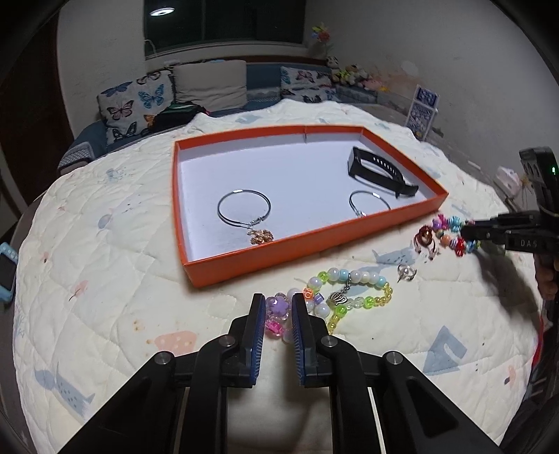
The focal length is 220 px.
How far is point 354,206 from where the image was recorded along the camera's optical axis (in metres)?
0.207

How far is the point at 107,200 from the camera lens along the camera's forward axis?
19.6cm

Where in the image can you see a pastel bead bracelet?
(349, 290)

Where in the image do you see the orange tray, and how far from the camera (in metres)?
[245, 266], 0.140 metres

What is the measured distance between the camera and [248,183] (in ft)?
0.712

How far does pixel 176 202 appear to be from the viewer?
0.158m

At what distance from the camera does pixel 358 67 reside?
1618mm

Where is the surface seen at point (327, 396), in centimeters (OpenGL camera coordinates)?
(2.7, -9.0, -10.0)

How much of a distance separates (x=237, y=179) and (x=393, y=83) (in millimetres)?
2250

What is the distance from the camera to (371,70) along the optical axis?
5.047ft

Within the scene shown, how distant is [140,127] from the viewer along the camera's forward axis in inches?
44.48

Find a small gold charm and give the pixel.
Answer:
(261,236)

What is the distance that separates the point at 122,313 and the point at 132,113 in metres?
1.656

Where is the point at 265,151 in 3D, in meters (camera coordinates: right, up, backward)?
(-0.020, 0.122, -0.266)

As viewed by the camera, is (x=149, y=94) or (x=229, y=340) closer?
(x=229, y=340)

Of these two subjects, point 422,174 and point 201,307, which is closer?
point 201,307

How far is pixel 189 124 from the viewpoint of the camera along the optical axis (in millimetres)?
330

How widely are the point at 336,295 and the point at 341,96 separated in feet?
7.765

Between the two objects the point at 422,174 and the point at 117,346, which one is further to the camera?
the point at 422,174

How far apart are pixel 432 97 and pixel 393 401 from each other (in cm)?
55.9
